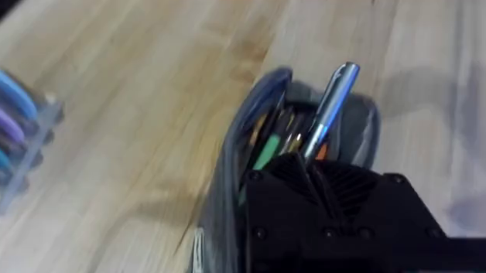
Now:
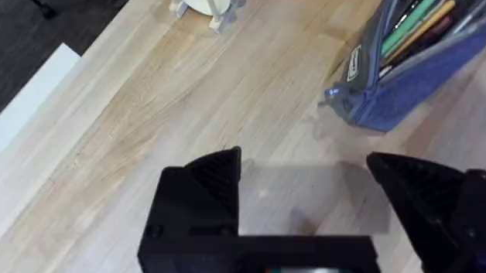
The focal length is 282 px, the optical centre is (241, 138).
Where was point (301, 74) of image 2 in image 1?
[133, 261]
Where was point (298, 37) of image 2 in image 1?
[124, 201]
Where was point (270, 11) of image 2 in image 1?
[81, 168]
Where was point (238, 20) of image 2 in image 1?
[32, 188]
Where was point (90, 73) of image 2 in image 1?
out of view
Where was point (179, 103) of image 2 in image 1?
out of view
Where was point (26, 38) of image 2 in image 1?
out of view
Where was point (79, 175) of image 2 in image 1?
out of view
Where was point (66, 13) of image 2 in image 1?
out of view
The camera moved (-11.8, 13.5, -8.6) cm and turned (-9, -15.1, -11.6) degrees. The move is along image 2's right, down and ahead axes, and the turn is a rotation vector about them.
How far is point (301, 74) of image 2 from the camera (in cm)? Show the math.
In image 1: (133, 261)
Lens distortion: small
Corrected for the turn = (133, 261) rotated by (9, 15.1, 11.6) degrees = (199, 191)
Parallax in y = 191 − 74 = 117 px
Pixels from centre = 191 − 138 = 53 px
Depth = (focal length × move down − pixels from centre × move ahead) ÷ parallax = (282 × 13.5 − 53 × (-8.6)) ÷ 117 = (3807 − (-455.8)) ÷ 117 = 4262.8 ÷ 117 = 36.4 cm
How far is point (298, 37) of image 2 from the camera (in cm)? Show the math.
In image 1: (124, 201)
Lens distortion: small
Corrected for the turn = (124, 201) rotated by (9, 15.1, 11.6) degrees = (200, 138)
Parallax in y = 138 − 37 = 101 px
Pixels from centre = 138 − 138 = 0 px
Depth = (focal length × move down − pixels from centre × move ahead) ÷ parallax = (282 × 13.5 − 0 × (-8.6)) ÷ 101 = (3807 − 0) ÷ 101 = 3807 ÷ 101 = 37.7 cm
